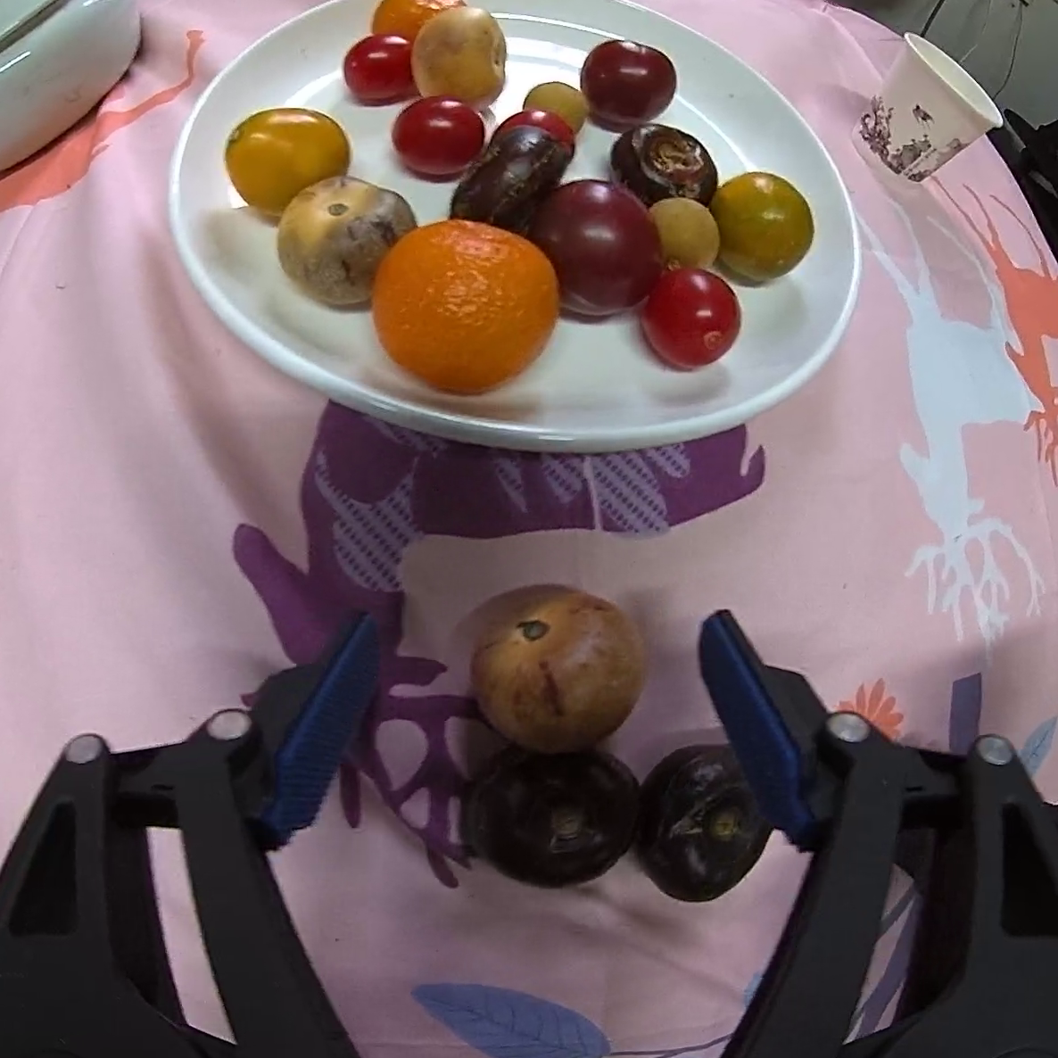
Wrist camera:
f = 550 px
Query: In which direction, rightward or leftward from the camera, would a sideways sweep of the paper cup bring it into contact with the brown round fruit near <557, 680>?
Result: leftward
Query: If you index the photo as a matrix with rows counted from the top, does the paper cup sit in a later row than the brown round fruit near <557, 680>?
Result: no
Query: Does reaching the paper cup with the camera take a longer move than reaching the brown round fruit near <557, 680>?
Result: yes
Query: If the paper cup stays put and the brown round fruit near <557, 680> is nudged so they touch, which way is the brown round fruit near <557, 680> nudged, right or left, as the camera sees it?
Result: right
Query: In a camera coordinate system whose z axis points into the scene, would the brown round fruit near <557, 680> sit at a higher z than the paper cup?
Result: no
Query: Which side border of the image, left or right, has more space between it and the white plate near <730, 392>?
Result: left
